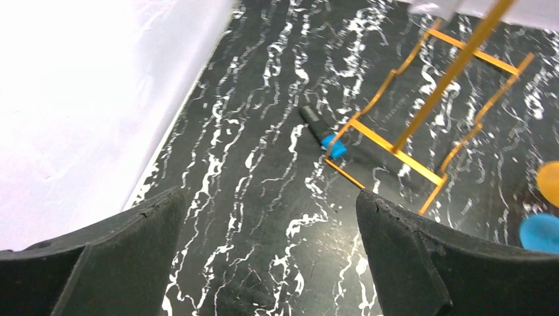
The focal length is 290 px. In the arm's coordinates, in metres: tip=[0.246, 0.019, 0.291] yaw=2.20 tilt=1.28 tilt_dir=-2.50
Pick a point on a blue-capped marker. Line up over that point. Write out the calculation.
Blue-capped marker: pixel (321, 131)
Where the gripper would land: (280, 250)
Gap right in the picture ≈ 0.066 m
Gap up in the picture ≈ 0.179 m
Picture right, in the arm's axes = (cos(yaw), sin(yaw)) = (cos(2.20), sin(2.20)) = (-0.589, 0.808)
Picture up, in the arm's axes = (-sin(yaw), cos(yaw)) = (-0.808, -0.589)
Move = gap right · picture right + gap up · picture up = 0.066 · (-0.589, 0.808) + 0.179 · (-0.808, -0.589) = (-0.184, -0.052) m
Goal = tip + move = (0.246, 0.019) + (-0.184, -0.052) = (0.062, -0.033) m
Distance to move = √((-0.184)² + (-0.052)²) = 0.191 m
Lined up already (within 0.02 m)? 0.191 ≥ 0.02, so no
